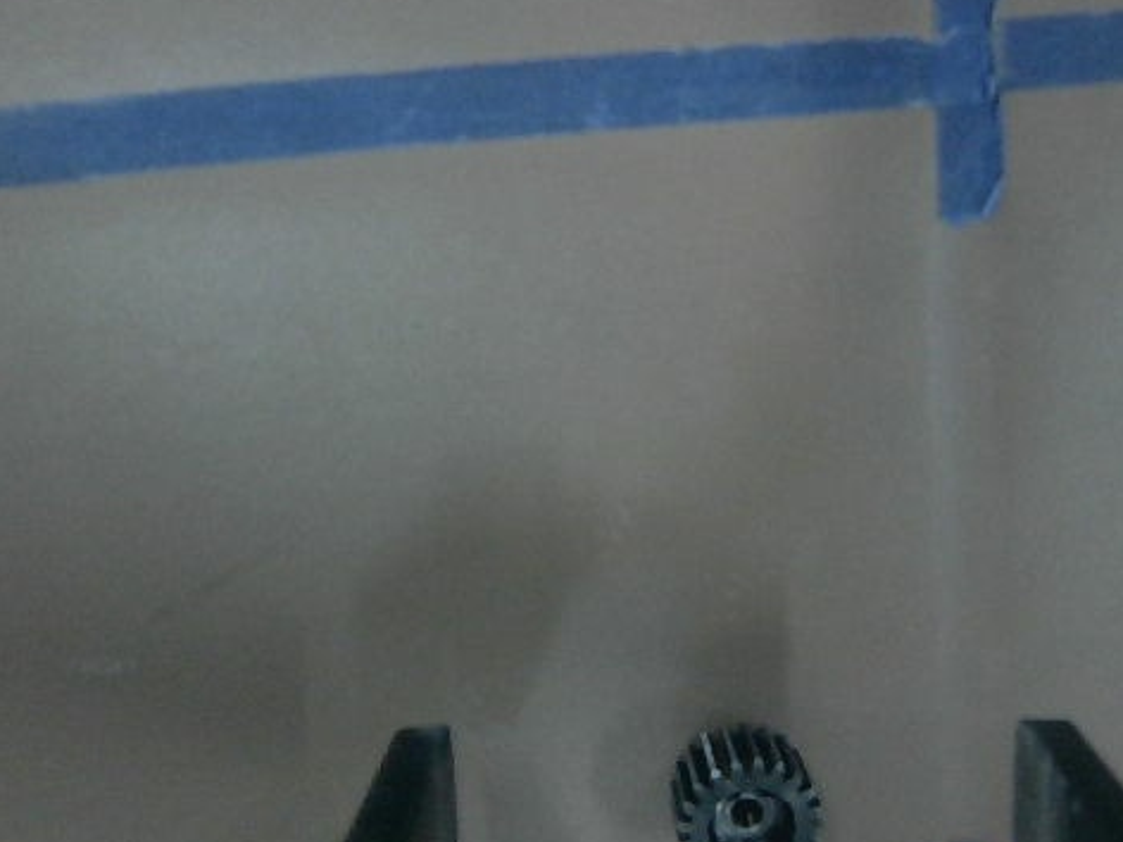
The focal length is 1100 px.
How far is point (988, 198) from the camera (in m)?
0.16
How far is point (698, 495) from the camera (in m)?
0.16
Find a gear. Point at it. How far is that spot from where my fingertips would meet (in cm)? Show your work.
Where the fingertips would meet: at (729, 763), depth ≈ 16.0 cm
Gear: at (745, 797), depth ≈ 16.8 cm
Forward = object depth − fingertip depth = 16.8 − 16.0 = 0.8 cm
Right of the fingertips ≈ 0.3 cm
Down from the fingertips ≈ 0.8 cm
Total distance = √(forward² + right² + down²) = √(0.8² + 0.3² + 0.8²) = 1.2 cm
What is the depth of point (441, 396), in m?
0.16
